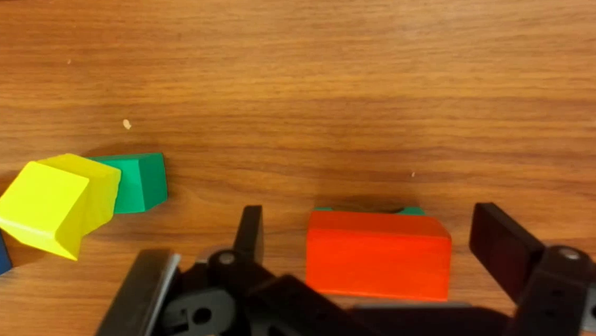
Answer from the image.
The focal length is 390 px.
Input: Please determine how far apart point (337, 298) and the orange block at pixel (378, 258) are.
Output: 0.085 metres
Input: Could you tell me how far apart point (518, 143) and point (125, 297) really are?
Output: 0.205 metres
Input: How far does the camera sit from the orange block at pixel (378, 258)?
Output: 0.172 metres
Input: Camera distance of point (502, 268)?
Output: 0.137 metres
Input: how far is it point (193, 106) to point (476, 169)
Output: 0.166 metres
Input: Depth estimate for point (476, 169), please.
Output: 0.215 metres
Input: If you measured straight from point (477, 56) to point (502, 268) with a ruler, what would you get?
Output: 0.120 metres
